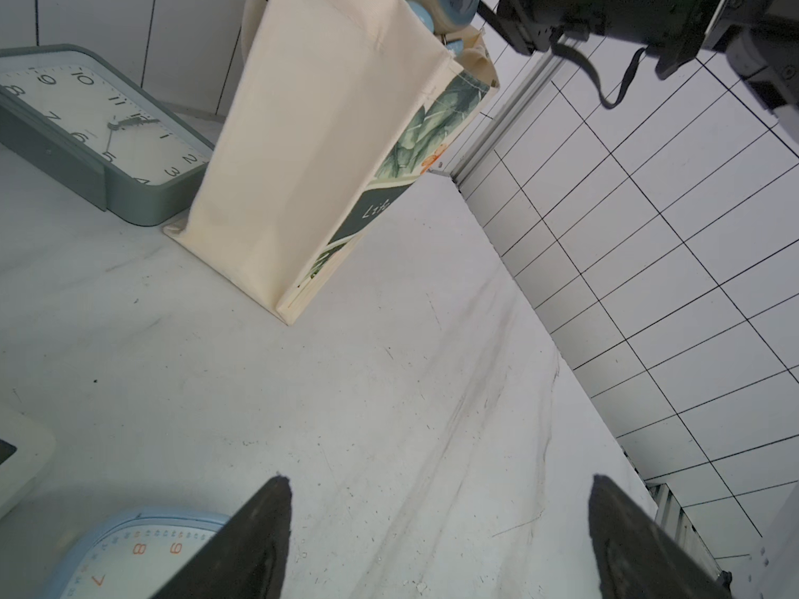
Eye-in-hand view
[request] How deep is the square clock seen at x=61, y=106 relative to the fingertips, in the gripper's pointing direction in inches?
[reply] 9.7 in
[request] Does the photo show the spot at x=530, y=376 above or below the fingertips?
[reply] above
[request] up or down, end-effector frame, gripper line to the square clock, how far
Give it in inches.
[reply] 3.3 in up
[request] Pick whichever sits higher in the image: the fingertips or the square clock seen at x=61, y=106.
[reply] the square clock seen at x=61, y=106
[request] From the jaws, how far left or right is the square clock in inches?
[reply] 11.4 in to the left
